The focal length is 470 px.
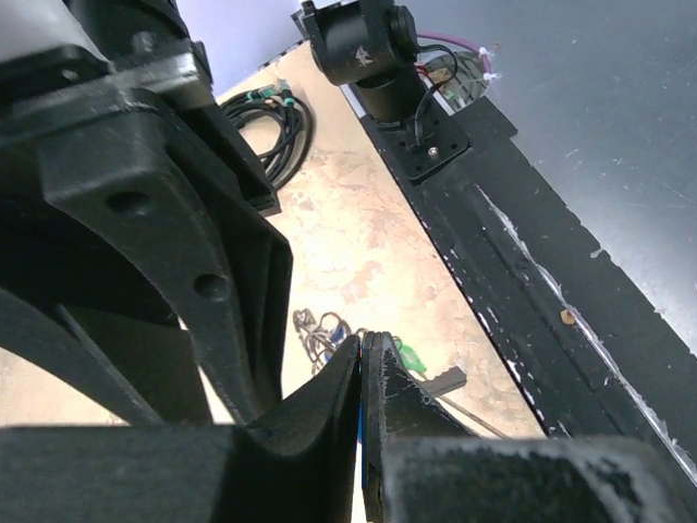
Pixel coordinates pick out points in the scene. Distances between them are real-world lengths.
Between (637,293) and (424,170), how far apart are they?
8.76 inches

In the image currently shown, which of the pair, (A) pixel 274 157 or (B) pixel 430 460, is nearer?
(B) pixel 430 460

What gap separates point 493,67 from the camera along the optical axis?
18.87 inches

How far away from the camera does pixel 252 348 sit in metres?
0.15

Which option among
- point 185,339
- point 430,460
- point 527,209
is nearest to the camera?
point 430,460

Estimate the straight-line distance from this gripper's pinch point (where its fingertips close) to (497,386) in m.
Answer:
0.23

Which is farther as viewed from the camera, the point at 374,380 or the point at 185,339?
the point at 185,339

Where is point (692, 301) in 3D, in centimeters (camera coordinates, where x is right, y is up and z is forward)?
(24.0, -2.8, 30.3)

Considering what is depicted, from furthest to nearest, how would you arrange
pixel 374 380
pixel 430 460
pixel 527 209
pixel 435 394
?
pixel 527 209 > pixel 435 394 > pixel 374 380 > pixel 430 460

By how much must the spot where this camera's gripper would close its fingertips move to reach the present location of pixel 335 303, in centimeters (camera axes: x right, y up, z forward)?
(-1.8, -1.4, 29.2)

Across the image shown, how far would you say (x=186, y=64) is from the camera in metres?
0.09

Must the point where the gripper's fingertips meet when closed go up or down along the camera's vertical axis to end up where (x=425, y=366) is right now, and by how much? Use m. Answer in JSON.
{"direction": "down", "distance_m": 0.060}

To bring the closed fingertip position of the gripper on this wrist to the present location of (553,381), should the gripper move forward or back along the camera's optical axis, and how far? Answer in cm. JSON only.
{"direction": "forward", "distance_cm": 17.7}

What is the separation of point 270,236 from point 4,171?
0.246 feet

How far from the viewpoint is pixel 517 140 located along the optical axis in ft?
1.40

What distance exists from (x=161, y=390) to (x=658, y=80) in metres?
0.46

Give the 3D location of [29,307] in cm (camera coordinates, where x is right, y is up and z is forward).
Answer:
(-7.1, -1.0, 11.1)

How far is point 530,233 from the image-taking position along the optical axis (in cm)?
37.9

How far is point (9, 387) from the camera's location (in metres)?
0.59

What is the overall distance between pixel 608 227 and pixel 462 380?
0.17m

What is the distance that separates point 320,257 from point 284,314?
30.0 centimetres

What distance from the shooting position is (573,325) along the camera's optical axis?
33.3cm

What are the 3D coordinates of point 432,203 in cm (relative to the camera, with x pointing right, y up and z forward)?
(8.1, 5.5, 44.1)

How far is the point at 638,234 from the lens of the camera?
0.34 m

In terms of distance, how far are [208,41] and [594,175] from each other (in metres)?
0.55

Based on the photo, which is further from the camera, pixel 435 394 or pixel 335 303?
pixel 335 303

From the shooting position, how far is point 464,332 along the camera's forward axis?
37.4 cm
